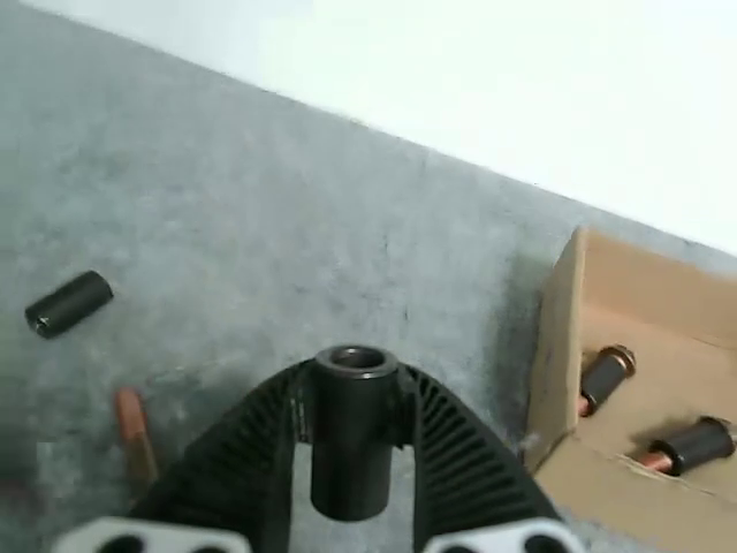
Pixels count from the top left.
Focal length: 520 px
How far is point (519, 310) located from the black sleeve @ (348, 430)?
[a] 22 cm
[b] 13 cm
[a] 22 cm
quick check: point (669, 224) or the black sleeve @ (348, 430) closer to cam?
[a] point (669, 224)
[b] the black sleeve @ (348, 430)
[b] the black sleeve @ (348, 430)
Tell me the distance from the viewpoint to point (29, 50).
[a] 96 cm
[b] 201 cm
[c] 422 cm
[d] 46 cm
[d] 46 cm
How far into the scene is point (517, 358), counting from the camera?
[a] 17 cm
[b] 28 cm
[b] 28 cm
